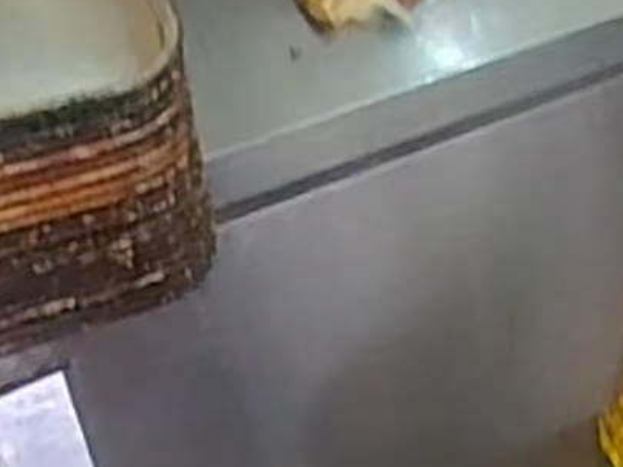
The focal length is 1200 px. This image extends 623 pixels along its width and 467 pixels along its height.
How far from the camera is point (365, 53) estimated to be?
0.80m

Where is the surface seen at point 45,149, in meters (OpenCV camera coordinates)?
(-0.110, -0.035, 0.517)

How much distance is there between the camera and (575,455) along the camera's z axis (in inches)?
54.56

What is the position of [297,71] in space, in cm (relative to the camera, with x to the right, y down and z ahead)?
(-0.8, -10.4, 77.7)

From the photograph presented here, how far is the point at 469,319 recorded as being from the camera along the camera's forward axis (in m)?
1.41

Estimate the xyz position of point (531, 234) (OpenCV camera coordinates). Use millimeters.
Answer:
(255, 1, 1376)

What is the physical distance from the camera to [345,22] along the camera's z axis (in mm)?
785

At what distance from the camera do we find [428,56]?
81.5 centimetres

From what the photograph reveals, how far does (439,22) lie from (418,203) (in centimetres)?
60.4

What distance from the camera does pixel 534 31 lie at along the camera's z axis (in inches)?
33.40

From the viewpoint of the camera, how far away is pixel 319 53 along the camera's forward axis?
0.78 meters

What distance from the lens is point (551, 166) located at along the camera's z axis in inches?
53.38

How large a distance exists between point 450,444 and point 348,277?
232 millimetres

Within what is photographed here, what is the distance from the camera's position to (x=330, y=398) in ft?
4.72

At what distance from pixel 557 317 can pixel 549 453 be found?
0.16 m
